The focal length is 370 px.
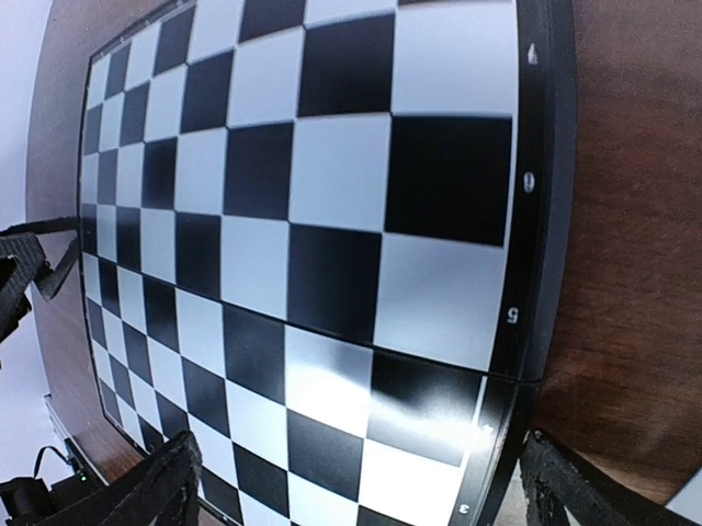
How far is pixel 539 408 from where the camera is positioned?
9.7 centimetres

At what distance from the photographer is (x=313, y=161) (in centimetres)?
10.9

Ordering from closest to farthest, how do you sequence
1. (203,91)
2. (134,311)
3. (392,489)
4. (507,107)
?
(507,107)
(392,489)
(203,91)
(134,311)

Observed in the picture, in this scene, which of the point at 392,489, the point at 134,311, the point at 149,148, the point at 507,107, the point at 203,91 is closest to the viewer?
the point at 507,107

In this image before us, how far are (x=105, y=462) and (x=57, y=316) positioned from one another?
0.179 metres

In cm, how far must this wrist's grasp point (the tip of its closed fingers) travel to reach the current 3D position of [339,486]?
3.9

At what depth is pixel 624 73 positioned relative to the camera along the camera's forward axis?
0.243ft

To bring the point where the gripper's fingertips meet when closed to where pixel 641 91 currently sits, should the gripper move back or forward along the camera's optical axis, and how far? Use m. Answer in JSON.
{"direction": "back", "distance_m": 0.020}

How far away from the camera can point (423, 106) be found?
91mm

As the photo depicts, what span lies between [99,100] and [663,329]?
302 millimetres

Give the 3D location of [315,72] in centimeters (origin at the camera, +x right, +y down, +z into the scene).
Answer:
(-1.3, -5.8, 10.5)

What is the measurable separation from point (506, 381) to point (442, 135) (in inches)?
2.60

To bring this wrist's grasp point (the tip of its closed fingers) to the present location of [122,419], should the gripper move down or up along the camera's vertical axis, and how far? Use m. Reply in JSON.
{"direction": "down", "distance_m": 0.060}

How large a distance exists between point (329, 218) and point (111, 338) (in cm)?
18.5

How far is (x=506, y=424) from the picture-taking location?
0.089 m

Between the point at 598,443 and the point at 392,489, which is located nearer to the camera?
the point at 598,443

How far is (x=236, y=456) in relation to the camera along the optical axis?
0.482 ft

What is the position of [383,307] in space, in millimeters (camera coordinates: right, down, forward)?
(7, 13, 103)

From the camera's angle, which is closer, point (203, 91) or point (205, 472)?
point (203, 91)

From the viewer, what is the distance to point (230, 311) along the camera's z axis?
0.439ft

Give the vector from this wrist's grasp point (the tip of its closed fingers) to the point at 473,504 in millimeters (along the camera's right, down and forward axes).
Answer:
(35, 22, 3)

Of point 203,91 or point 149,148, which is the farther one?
point 149,148

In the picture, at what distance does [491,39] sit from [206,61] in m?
0.111

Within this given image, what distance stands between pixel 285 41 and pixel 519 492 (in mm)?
164

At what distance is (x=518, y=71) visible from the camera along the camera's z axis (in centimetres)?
7.9

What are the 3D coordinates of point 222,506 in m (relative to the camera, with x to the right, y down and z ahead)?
(-0.073, 0.135, 0.163)

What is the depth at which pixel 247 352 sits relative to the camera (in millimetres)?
132
